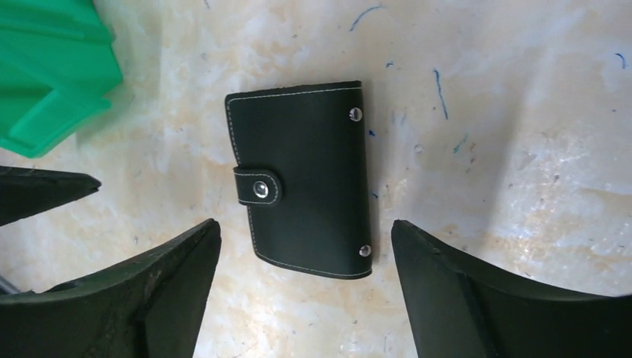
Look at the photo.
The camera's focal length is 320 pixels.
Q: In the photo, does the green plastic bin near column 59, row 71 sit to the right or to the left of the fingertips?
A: left
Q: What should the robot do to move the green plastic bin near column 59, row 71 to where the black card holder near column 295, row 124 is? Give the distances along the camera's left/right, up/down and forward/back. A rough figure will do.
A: right: 153 millimetres, then down: 41 millimetres, then back: 36 millimetres
